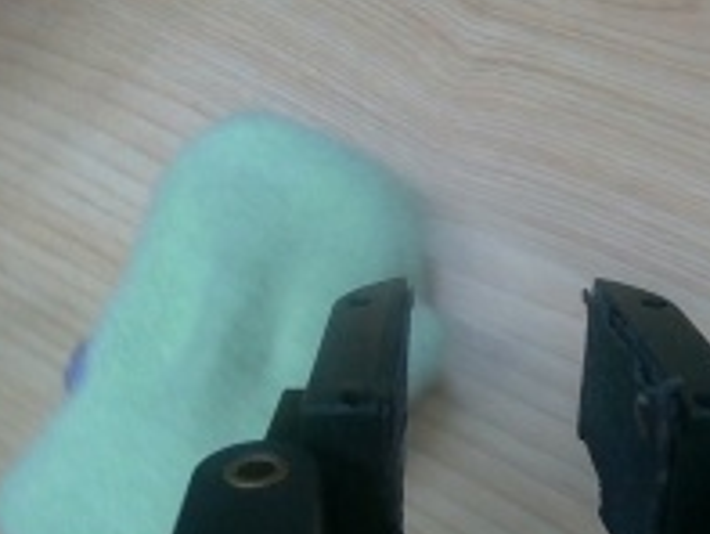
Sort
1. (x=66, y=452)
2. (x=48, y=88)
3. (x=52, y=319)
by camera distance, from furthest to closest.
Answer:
1. (x=48, y=88)
2. (x=52, y=319)
3. (x=66, y=452)

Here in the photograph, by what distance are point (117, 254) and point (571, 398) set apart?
12.0 cm

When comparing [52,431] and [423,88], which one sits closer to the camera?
[52,431]

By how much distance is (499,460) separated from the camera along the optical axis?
168 mm

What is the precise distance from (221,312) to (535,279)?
74 mm

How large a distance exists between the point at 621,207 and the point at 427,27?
79mm

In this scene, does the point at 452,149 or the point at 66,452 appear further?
the point at 452,149

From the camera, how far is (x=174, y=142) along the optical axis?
22.3cm

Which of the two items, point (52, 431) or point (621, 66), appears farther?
point (621, 66)

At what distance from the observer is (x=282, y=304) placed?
17.1 cm

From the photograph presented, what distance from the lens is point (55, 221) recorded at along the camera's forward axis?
8.53 inches

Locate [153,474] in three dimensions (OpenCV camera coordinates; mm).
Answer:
(-40, 42, 160)

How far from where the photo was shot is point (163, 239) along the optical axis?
0.184 metres

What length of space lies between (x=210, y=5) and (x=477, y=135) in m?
0.095

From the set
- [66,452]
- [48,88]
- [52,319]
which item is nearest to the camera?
[66,452]

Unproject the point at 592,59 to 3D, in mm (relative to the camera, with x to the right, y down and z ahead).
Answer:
(66, -57, 214)

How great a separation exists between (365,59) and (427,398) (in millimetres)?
102

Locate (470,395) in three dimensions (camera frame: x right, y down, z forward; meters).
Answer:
(0.026, 0.029, 0.176)

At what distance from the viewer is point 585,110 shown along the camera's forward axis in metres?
0.206

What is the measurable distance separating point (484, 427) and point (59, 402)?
0.333 feet

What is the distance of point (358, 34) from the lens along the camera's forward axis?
231 mm

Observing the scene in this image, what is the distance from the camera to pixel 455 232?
0.196 meters

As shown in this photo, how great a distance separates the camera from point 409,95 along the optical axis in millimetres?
218
